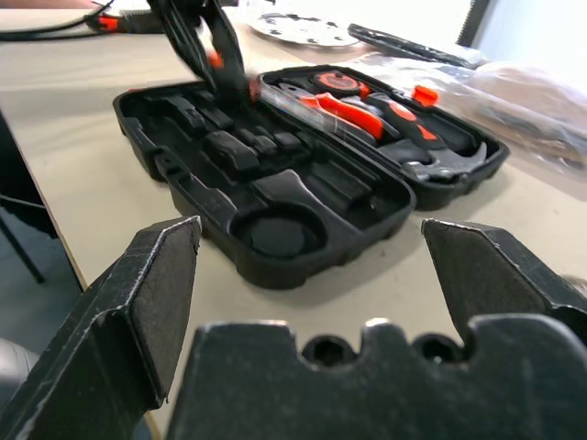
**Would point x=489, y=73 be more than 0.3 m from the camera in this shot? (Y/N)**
Y.

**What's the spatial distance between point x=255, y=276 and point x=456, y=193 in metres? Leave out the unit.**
0.173

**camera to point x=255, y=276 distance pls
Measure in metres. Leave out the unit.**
0.205

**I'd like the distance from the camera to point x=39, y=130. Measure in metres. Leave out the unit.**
0.312

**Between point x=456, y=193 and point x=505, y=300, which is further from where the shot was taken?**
point x=456, y=193

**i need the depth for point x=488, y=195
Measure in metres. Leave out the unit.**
0.324

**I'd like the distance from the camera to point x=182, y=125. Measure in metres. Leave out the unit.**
0.308

